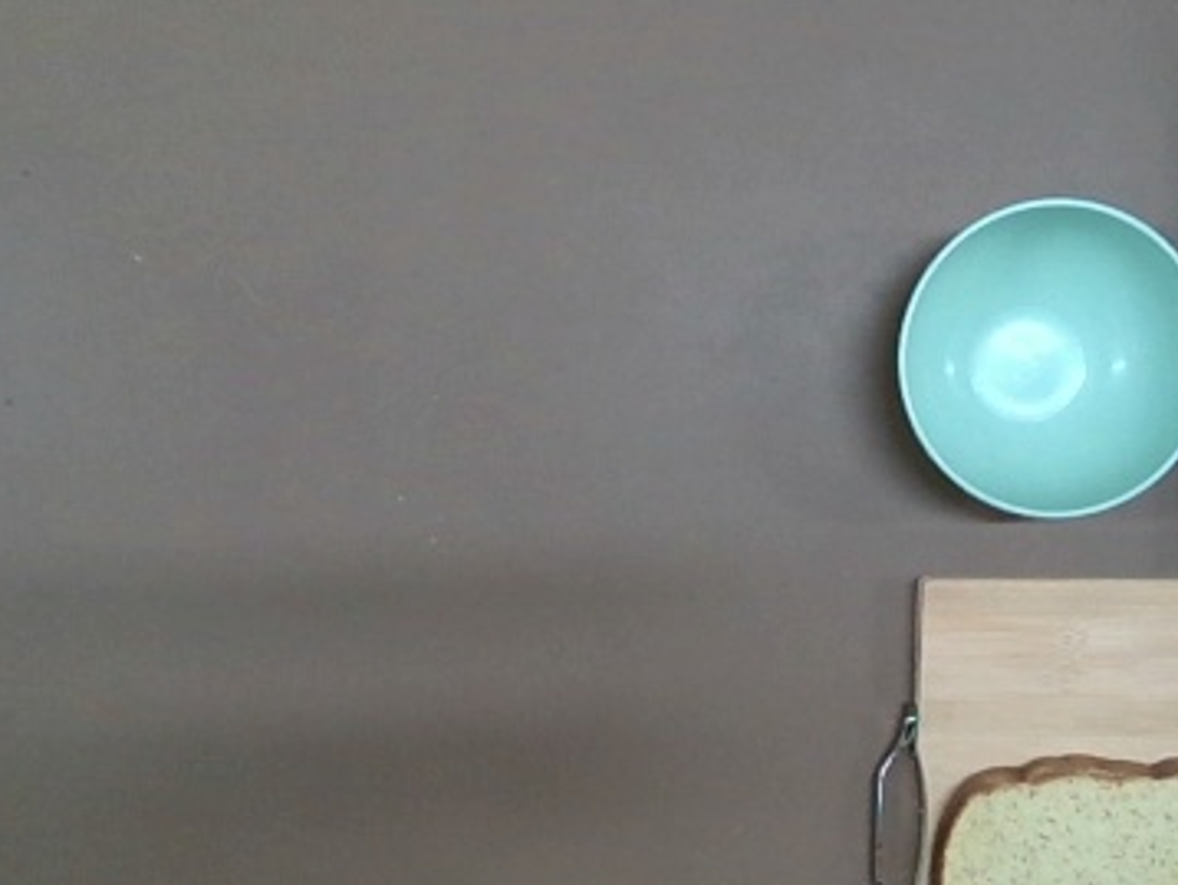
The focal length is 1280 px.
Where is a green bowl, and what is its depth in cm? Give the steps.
Pixel: (1054, 343)
Opposite edges: (1056, 202), (1056, 514)
Size in pixels = 514 - 202 = 312 px
Real size ≈ 13.4 cm
Distance from the camera = focal length × real size / size in pixels = 1280 × 13.4 / 312 = 55.0 cm
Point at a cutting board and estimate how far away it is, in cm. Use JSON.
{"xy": [1173, 666], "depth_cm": 58.5}
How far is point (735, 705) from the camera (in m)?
0.60
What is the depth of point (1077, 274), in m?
0.56
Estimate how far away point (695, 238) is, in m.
0.58
